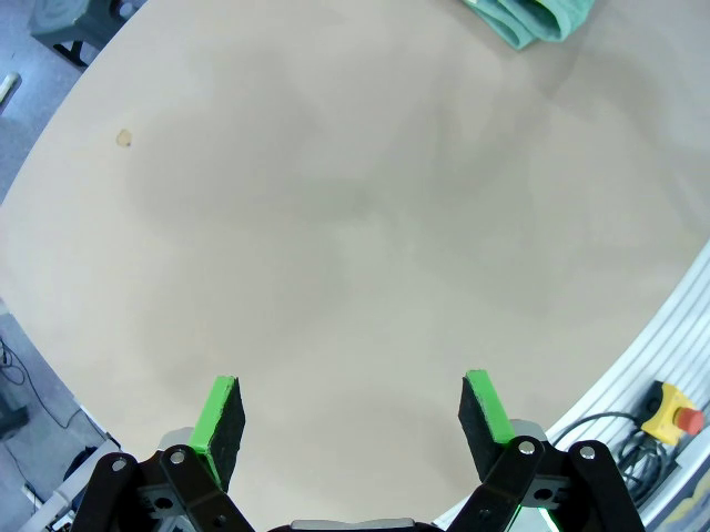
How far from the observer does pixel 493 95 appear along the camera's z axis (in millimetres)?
312

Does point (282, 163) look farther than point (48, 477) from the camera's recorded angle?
No

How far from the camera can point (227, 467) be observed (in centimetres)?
11.0

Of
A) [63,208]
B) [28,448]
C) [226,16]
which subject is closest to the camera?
[226,16]

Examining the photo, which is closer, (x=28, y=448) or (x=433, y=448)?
(x=433, y=448)

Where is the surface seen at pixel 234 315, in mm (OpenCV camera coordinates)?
(-105, 37, 342)

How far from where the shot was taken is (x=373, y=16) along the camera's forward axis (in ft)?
0.995

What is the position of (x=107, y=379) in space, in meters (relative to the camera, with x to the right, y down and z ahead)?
(-0.257, 0.111, 0.355)

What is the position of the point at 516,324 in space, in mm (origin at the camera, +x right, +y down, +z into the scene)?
(146, 46, 340)

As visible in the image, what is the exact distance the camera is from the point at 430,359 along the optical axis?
345 millimetres

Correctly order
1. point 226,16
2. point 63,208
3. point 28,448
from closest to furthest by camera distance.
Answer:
point 226,16
point 63,208
point 28,448

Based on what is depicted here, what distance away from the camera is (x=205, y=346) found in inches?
13.65

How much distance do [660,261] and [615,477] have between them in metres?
0.360

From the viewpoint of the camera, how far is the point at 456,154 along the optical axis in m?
0.320

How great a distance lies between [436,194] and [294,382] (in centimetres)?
20.6

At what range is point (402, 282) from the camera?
33.6cm

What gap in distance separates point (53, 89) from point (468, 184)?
161.2cm

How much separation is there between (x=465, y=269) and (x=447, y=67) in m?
0.177

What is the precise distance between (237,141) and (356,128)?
0.101 m

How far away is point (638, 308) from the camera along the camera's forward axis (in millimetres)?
336

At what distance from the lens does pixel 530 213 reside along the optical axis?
0.326 metres

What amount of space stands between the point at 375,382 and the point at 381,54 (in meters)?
0.287

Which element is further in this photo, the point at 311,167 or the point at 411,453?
the point at 411,453
